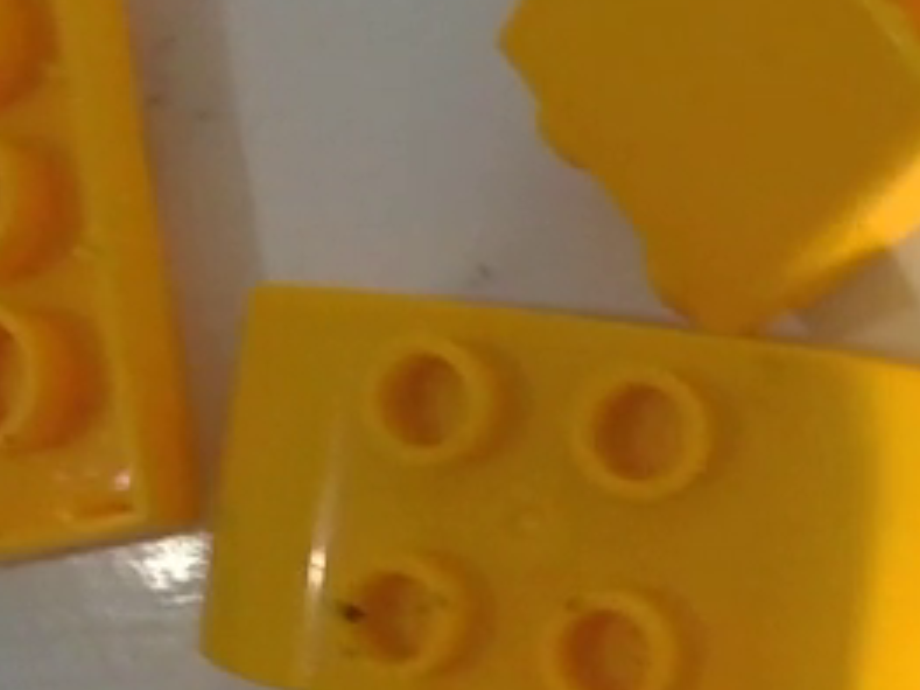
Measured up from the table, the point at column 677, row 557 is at two centimetres.
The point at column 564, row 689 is two centimetres above the table.
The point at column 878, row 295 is zero centimetres above the table.
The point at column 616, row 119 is two centimetres above the table.
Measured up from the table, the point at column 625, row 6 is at two centimetres.
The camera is twelve centimetres above the table.
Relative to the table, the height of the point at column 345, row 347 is two centimetres.
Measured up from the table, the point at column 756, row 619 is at two centimetres.
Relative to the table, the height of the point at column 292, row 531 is two centimetres.
